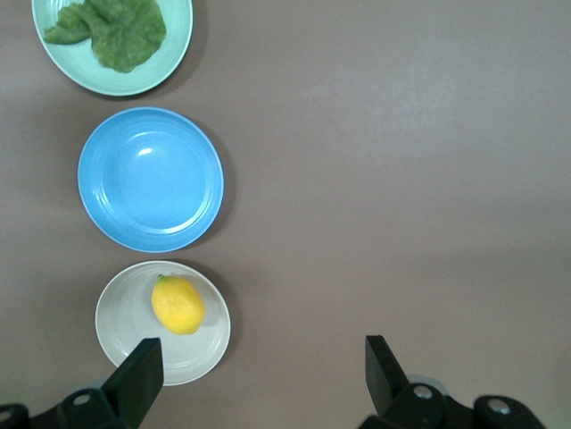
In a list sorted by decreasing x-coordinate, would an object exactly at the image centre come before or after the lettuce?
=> before
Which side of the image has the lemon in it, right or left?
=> left
